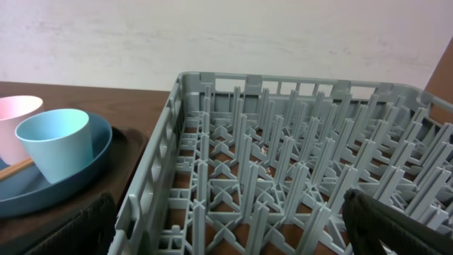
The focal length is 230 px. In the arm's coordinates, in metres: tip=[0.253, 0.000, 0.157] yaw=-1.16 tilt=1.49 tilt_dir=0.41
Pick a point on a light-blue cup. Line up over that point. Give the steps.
Light-blue cup: pixel (57, 159)
Spot straight below the gripper: below the image
Offset right in the image: about -0.197 m
Offset up in the image: about 0.150 m
Image right, in the arm's axes = (cos(yaw), sin(yaw)) = (cos(-1.16), sin(-1.16)) = (0.399, -0.917)
Image up, in the arm's axes = (-sin(yaw), cos(yaw)) = (0.917, 0.399)
Move = offset right * image right + offset up * image up = -0.197 * (0.399, -0.917) + 0.150 * (0.917, 0.399) = (0.059, 0.240) m
Target = tip + move = (0.253, 0.000) + (0.059, 0.240) = (0.312, 0.240) m
Distance to move = sqrt(0.059^2 + 0.240^2) = 0.247 m
Lined up to begin with (within 0.02 m)? 0.247 >= 0.02, so no
